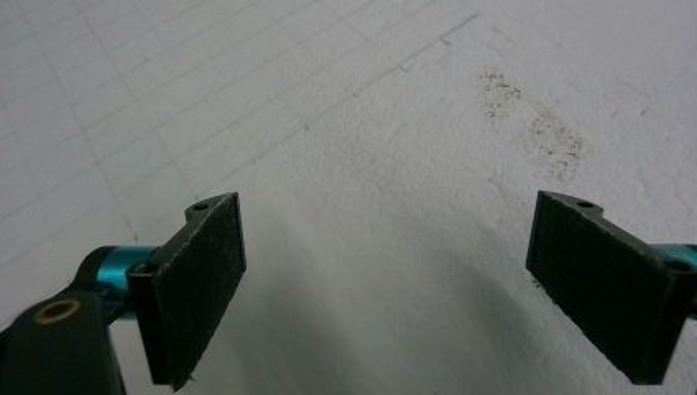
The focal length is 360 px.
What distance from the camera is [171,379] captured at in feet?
0.21

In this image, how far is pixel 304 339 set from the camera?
10.1cm

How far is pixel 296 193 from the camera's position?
0.404 ft

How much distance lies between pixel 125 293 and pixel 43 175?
0.11 meters

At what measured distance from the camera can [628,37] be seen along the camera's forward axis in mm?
145

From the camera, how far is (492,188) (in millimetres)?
119

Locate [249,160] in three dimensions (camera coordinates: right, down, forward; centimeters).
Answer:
(-3.6, -1.3, 13.1)

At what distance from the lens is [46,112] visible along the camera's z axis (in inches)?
5.91

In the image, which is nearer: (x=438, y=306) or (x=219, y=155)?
(x=438, y=306)

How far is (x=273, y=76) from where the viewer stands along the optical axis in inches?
5.88

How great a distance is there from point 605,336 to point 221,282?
0.08 m

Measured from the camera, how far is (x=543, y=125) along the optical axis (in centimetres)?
12.9

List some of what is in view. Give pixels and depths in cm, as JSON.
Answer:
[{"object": "mat", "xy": [329, 124], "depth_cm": 13.6}]

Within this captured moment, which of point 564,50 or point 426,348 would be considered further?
point 564,50

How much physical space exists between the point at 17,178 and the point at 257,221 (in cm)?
9.8

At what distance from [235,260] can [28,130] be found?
11.8cm

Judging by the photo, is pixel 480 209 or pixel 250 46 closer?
pixel 480 209

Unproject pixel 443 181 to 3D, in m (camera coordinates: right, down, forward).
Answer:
(0.032, -0.005, 0.121)
